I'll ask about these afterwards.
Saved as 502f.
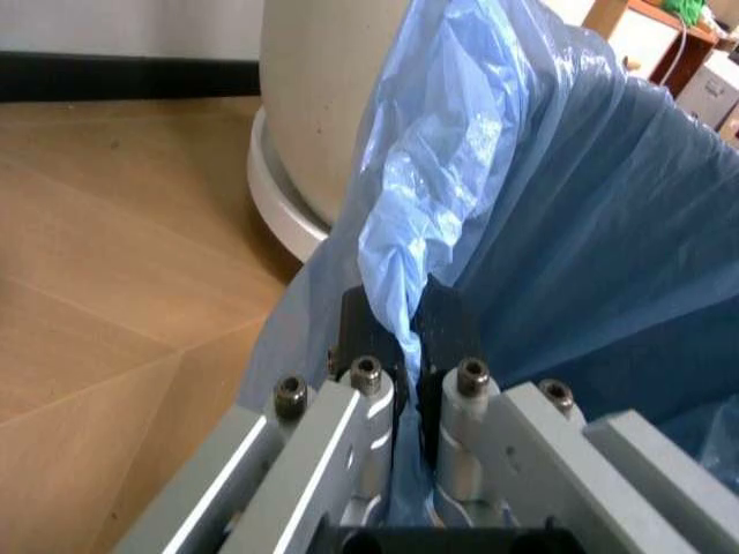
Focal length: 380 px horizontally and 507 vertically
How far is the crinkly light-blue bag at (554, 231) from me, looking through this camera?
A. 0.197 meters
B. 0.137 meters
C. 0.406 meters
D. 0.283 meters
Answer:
A
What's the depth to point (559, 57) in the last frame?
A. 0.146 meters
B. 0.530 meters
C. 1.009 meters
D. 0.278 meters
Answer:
A
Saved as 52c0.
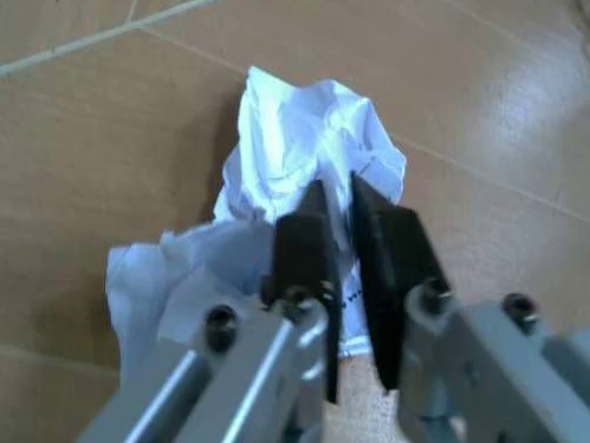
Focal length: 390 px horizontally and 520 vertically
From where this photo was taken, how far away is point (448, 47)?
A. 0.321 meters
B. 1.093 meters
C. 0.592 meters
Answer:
A
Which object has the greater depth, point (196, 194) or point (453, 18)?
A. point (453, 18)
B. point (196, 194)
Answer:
A
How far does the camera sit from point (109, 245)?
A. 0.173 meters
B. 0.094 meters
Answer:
A
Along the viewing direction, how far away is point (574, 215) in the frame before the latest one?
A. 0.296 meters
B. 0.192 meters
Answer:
B
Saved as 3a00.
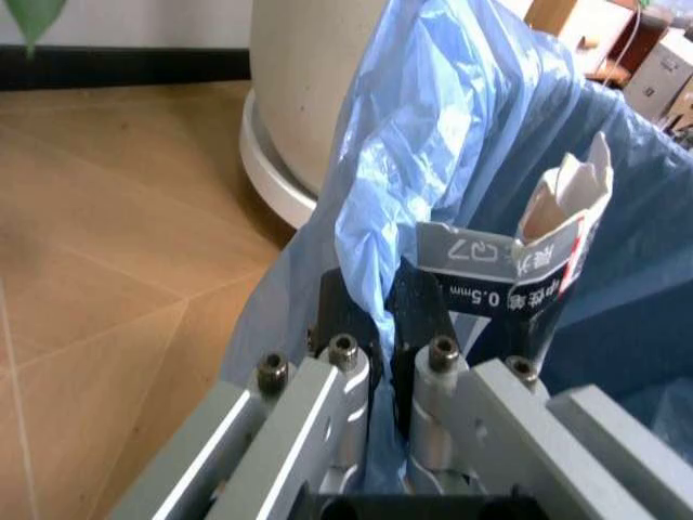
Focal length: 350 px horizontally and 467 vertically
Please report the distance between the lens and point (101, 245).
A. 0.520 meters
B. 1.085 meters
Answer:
A
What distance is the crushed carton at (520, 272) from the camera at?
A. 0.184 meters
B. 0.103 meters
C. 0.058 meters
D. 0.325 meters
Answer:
B
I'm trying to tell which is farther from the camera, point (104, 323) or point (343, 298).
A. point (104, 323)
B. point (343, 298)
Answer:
A
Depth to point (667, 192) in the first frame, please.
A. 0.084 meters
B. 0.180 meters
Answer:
B
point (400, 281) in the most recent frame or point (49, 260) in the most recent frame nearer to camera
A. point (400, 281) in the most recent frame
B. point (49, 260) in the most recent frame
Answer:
A
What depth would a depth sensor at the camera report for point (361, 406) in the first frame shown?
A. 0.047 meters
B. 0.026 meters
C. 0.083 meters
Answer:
C
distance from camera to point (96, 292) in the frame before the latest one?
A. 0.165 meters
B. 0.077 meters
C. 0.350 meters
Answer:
A
